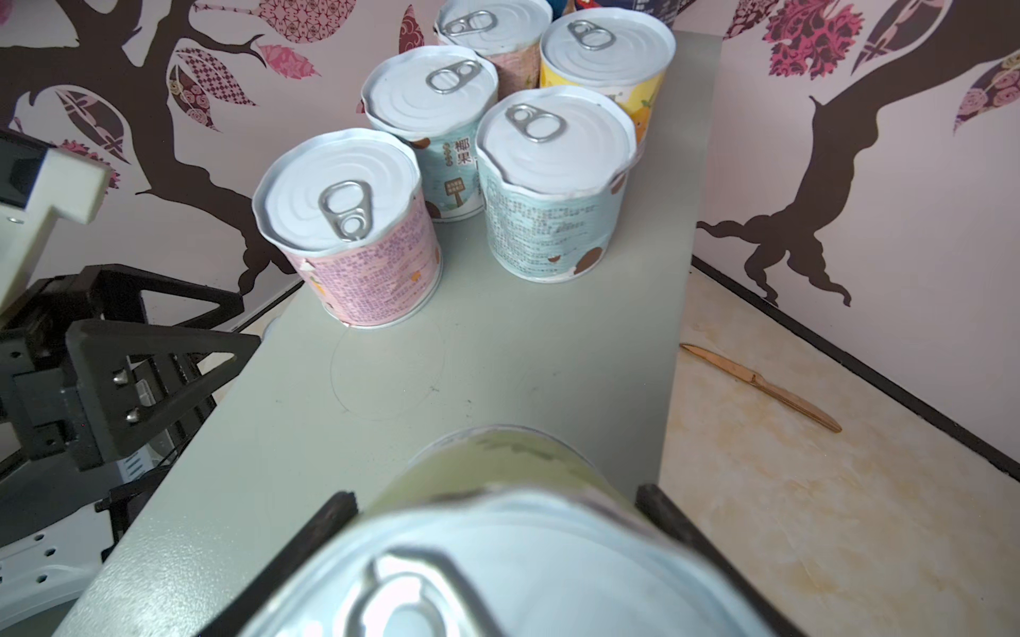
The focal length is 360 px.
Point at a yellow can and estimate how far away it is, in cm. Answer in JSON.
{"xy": [607, 49], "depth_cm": 20.5}
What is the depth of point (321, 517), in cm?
7.6
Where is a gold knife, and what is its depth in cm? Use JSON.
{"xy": [724, 363], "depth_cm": 52.6}
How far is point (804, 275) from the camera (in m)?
0.535
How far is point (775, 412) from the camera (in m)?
0.492
